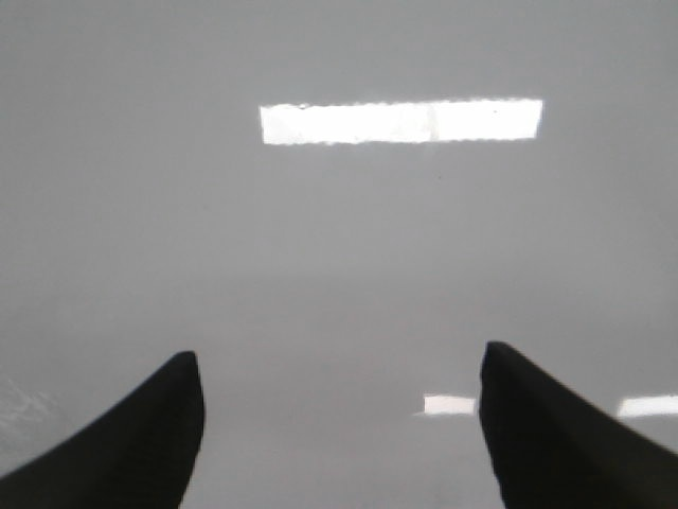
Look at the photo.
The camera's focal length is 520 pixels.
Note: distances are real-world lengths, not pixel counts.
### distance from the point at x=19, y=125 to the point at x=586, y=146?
37.5 cm

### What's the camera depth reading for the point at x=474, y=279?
32.9 cm

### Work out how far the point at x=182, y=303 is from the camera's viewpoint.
32.8 cm

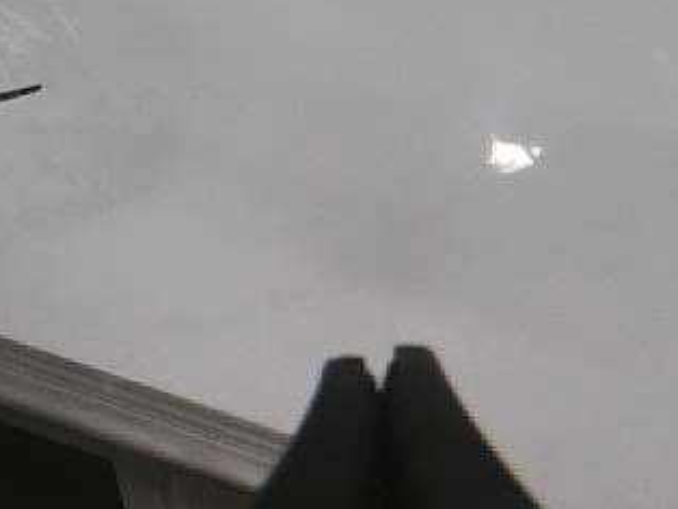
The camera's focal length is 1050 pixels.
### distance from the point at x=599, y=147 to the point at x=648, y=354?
5.8 cm

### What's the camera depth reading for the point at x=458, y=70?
28.8 cm

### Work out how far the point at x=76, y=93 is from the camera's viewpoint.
31.8 cm

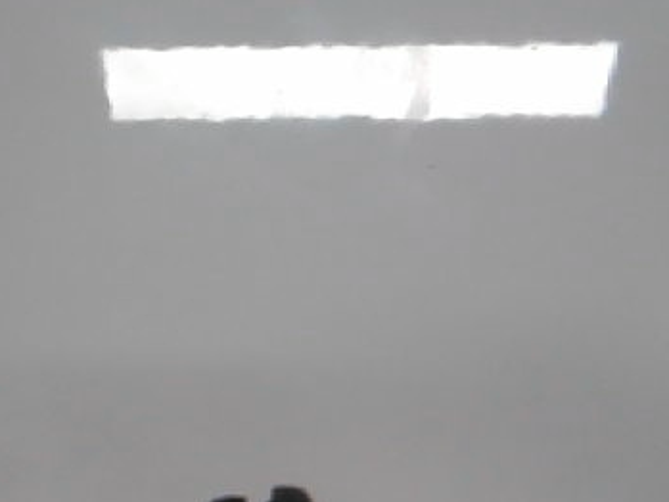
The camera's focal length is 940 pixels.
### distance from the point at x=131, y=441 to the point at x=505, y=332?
13.4 cm

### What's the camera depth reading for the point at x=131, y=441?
31.1 cm

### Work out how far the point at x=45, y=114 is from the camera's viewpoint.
33.6 cm

